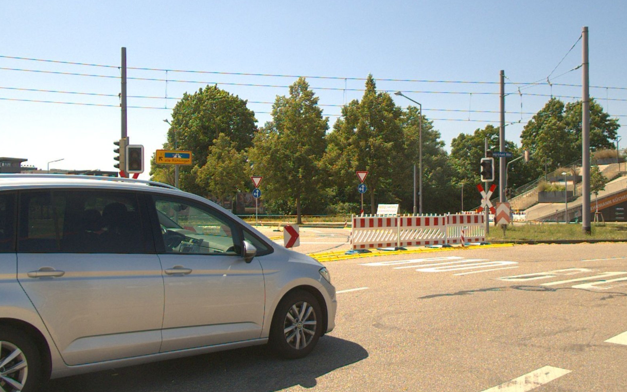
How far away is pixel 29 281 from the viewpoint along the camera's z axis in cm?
447

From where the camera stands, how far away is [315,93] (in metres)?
62.6

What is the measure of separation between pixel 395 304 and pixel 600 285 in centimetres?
473

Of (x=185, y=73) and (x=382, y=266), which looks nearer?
(x=382, y=266)

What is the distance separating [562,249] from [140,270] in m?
17.9

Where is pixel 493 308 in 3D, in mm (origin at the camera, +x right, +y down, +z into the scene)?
(2527, 1502, 9074)

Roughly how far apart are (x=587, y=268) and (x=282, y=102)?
1928 inches

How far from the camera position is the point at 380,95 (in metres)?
57.2

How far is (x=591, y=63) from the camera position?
28.1 metres

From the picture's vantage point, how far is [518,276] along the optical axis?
525 inches

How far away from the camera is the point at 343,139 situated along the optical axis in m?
56.9

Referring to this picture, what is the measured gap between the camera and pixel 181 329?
17.5 ft

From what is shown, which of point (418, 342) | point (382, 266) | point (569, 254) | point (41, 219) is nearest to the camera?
point (41, 219)

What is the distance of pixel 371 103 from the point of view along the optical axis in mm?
54615

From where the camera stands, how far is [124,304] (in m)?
4.93

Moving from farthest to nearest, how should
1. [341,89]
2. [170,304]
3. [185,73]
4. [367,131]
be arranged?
[367,131], [341,89], [185,73], [170,304]

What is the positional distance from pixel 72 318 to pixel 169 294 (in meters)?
0.85

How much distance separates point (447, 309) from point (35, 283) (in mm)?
6018

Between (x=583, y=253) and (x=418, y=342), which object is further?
(x=583, y=253)

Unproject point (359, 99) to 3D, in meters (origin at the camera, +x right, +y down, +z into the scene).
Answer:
(4.09, -8.16, 57.15)

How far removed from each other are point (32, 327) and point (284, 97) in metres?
58.3

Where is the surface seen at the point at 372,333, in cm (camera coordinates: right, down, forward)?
(67, 150, 737)

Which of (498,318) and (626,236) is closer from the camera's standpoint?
(498,318)
